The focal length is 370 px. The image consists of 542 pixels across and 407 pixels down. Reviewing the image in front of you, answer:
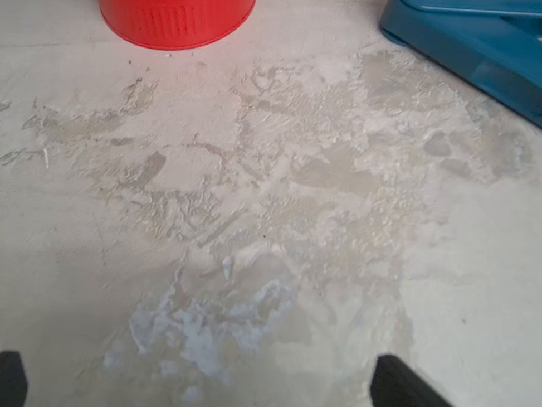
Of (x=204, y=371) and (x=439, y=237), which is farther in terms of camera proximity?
(x=439, y=237)

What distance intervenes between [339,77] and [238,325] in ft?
0.432

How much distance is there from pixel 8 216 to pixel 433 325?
180 millimetres

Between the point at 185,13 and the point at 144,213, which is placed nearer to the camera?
the point at 144,213

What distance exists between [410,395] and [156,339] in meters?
0.088

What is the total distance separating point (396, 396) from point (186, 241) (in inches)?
3.61

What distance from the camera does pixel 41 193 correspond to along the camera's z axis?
0.518 feet

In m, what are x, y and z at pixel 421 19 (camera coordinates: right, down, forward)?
(0.077, -0.091, 0.204)

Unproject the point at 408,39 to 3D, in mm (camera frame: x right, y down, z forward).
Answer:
(74, -86, 216)

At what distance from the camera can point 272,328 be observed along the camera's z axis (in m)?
0.149

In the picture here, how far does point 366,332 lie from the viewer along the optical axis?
15.4 cm

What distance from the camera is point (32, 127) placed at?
0.171 meters

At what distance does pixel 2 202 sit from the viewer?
0.153m

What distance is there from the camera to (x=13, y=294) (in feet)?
0.457

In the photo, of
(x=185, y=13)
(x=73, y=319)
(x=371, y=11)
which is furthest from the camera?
(x=371, y=11)

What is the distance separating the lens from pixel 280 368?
14.4 cm

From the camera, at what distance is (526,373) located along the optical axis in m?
0.156

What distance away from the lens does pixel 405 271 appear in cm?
16.6

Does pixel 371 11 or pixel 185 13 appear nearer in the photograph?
pixel 185 13

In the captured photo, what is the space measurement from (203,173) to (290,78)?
7.2 centimetres

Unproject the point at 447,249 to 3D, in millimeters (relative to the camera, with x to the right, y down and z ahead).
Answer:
(70, 16, 173)

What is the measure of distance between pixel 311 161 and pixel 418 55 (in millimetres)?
94

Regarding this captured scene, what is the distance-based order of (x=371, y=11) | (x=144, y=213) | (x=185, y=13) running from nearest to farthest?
(x=144, y=213) < (x=185, y=13) < (x=371, y=11)
